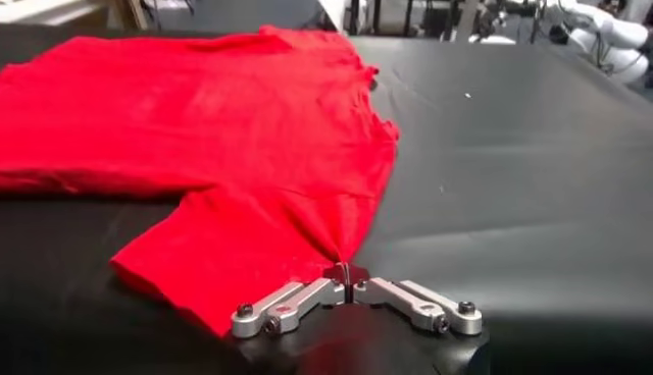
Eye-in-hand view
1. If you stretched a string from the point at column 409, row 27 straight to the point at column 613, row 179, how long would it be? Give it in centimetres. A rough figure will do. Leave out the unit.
332
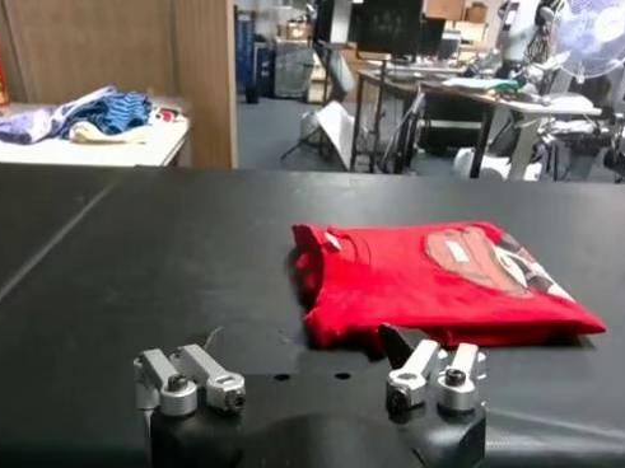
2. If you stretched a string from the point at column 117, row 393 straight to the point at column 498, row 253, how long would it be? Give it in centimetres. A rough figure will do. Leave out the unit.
40
